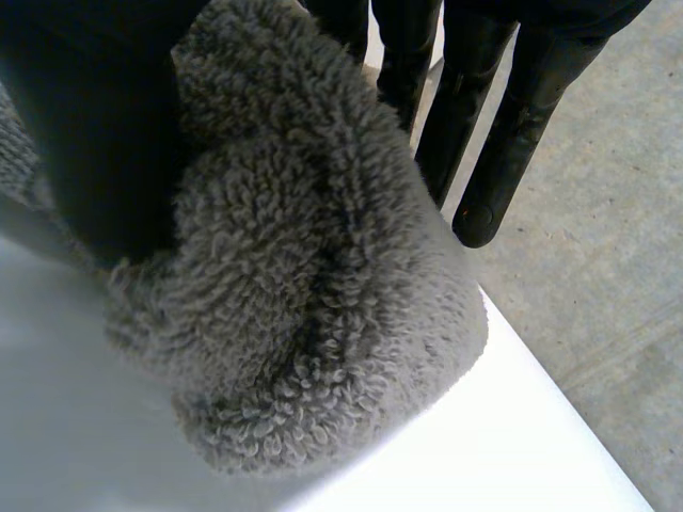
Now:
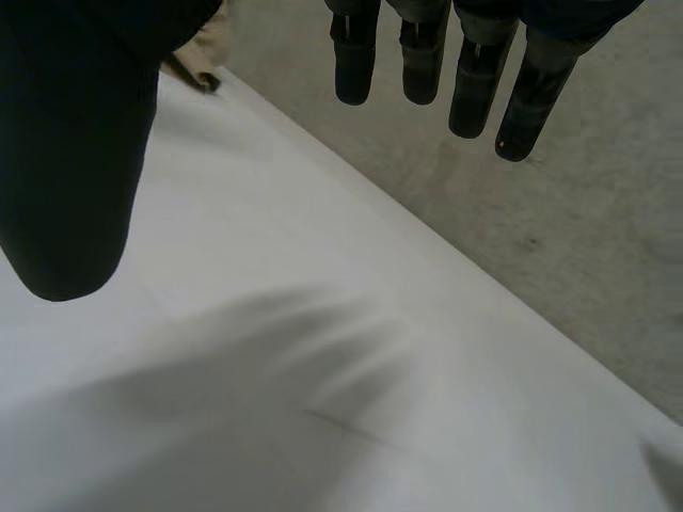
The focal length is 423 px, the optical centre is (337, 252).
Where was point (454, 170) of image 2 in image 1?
[661, 387]
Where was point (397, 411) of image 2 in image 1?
out of view
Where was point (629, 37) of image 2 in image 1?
out of view
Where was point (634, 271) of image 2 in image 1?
out of view
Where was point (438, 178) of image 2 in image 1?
[632, 388]
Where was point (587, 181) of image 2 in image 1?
out of view
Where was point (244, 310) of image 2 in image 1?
out of view
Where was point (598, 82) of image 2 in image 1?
out of view
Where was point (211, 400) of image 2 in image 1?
out of view
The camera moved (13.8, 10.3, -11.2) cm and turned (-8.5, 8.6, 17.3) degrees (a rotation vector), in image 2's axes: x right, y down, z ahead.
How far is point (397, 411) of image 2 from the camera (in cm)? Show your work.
Match in image 1: out of view, so can't triangulate
Depth ~ 22.1 cm
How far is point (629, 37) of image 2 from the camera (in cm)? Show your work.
Match in image 1: out of view, so can't triangulate
Depth ~ 53.8 cm
